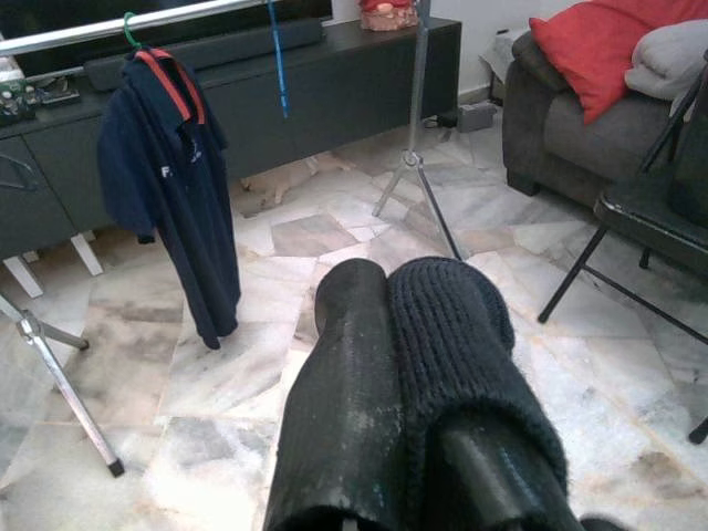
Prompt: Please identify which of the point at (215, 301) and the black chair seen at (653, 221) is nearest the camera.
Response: black chair seen at (653, 221)

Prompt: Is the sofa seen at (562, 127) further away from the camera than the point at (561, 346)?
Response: Yes

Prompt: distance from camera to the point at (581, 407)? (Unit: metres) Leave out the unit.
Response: 0.984

